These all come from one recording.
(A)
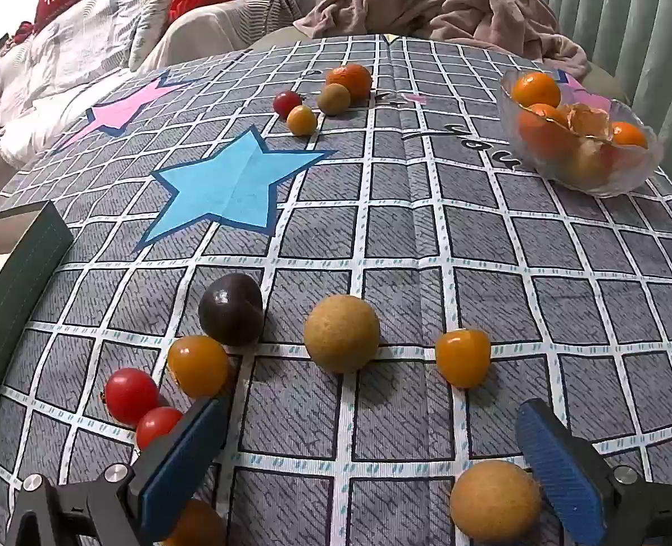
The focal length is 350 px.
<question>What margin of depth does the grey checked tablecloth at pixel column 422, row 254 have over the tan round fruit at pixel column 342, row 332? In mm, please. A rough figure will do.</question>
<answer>45 mm.</answer>
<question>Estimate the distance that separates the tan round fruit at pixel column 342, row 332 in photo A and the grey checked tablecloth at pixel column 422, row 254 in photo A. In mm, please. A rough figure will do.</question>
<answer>64 mm.</answer>
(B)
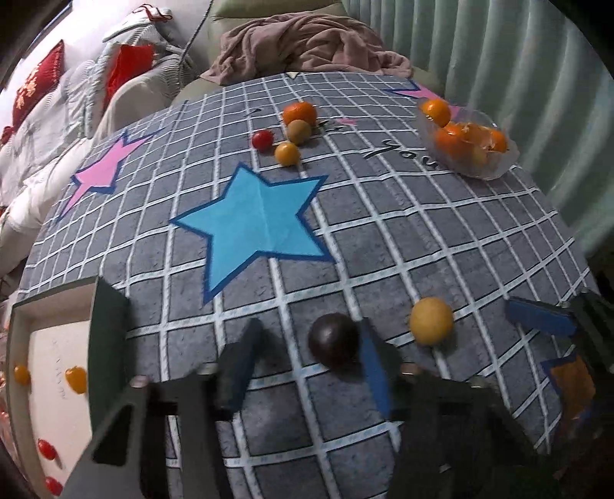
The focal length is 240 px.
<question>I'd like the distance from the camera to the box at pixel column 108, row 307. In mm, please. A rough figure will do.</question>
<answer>112 mm.</answer>
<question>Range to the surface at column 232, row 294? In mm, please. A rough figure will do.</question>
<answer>138 mm.</answer>
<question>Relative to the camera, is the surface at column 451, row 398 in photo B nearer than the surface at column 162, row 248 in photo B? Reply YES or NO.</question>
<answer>YES.</answer>
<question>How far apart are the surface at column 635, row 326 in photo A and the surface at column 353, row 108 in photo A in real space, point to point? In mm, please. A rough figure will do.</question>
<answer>250 mm.</answer>
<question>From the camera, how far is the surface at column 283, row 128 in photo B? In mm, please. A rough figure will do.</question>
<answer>244 mm.</answer>
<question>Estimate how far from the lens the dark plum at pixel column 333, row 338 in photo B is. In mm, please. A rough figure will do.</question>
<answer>108 mm.</answer>
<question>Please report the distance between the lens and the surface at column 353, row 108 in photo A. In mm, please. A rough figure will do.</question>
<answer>262 mm.</answer>
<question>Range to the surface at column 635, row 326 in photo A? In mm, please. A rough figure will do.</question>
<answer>118 mm.</answer>
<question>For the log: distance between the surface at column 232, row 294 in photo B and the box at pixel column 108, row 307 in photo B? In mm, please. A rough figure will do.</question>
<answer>91 mm.</answer>
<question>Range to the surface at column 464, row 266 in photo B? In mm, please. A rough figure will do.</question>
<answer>143 mm.</answer>
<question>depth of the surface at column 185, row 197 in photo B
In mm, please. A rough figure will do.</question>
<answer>188 mm.</answer>
